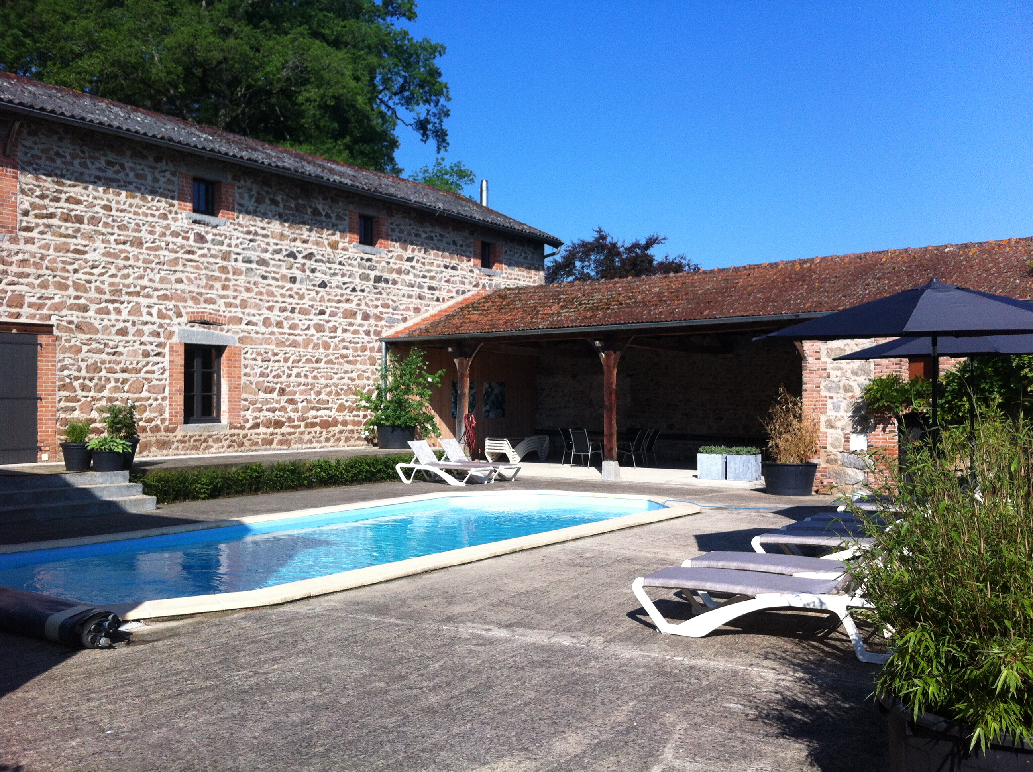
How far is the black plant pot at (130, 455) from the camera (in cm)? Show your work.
Opposite edges: (132, 437), (129, 470)
True span ≈ 37.0 cm
Span in the image = √((132 - 129)² + (470 - 437)²) = 33 px
Focal length ≈ 840 px
Depth = focal length · true span / span in the image = 840 · 37.0 / 33 = 941.8 cm
